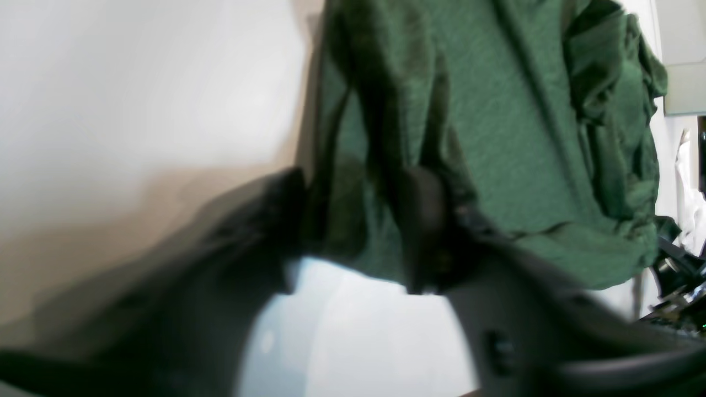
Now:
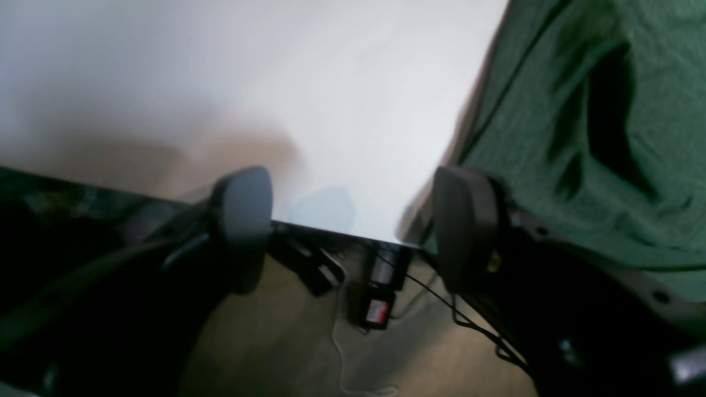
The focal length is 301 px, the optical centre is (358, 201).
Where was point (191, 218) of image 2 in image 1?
on the gripper
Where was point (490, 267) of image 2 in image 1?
on the gripper
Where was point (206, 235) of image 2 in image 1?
on the gripper
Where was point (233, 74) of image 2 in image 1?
out of view
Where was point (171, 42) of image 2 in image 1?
out of view
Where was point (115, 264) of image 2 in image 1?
on the gripper
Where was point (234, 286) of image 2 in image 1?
on the gripper
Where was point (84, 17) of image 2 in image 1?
out of view
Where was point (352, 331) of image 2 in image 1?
out of view
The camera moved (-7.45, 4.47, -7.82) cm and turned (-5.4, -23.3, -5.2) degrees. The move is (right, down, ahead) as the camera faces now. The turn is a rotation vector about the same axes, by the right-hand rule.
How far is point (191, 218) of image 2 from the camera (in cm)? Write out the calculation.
Match in image 1: it moves with the camera, so can't triangulate
Estimated depth ≈ 7.5 cm
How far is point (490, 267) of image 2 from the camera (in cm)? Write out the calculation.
Match in image 1: it moves with the camera, so can't triangulate
Estimated depth ≈ 8.2 cm
